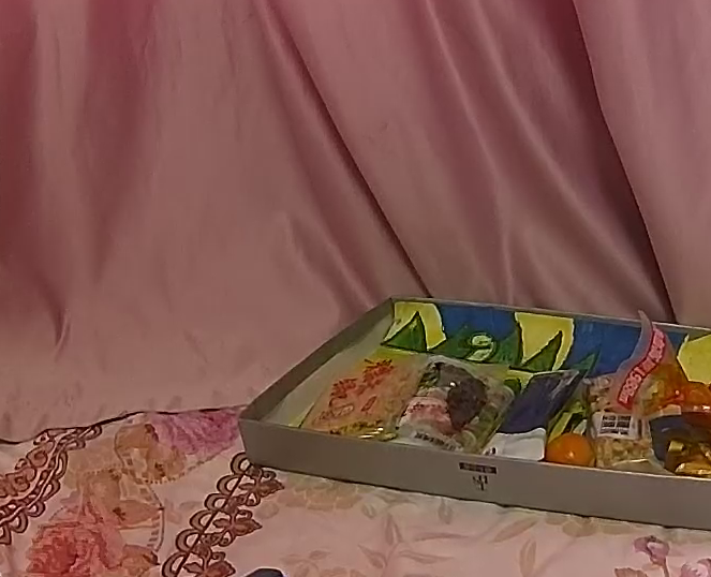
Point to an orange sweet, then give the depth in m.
(x=571, y=446), 0.487 m

